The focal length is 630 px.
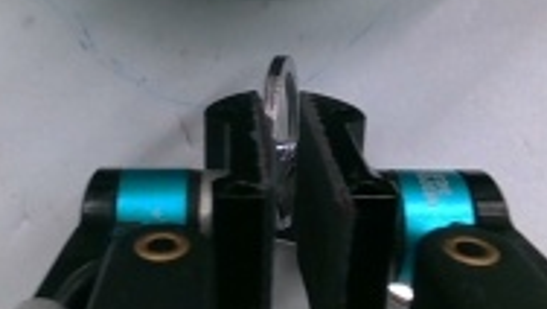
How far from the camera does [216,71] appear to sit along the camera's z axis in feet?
0.42

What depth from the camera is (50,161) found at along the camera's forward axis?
0.12 meters

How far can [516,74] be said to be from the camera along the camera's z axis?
132 mm

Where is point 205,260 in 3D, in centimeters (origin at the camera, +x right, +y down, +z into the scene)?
(-0.7, 1.1, 6.6)

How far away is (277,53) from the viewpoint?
129 mm

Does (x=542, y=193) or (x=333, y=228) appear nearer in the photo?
(x=333, y=228)

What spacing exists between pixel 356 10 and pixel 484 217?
6.4cm

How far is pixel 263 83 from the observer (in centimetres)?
12.8

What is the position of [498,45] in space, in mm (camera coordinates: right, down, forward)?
(46, -23, 133)

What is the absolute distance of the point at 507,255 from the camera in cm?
6.9

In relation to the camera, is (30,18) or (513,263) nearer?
(513,263)

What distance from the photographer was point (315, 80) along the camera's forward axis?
0.424 feet

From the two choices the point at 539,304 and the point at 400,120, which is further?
the point at 400,120

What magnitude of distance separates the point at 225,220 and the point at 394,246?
0.067ft

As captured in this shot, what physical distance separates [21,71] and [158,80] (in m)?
0.03

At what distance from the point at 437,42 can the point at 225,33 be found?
44 millimetres

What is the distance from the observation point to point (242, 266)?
0.08m

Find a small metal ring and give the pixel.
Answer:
(277,109)
